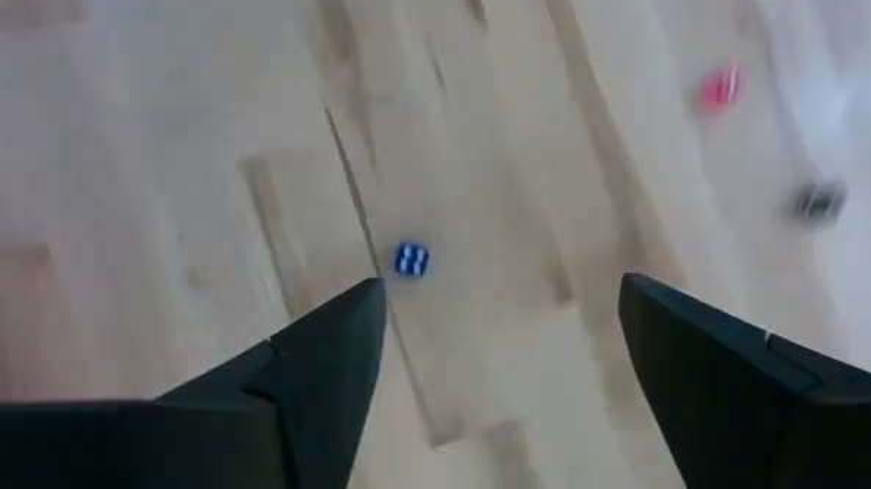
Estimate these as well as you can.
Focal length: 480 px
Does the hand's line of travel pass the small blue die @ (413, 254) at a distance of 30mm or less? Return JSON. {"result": false}
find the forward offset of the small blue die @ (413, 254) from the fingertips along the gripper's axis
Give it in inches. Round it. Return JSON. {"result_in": 4}
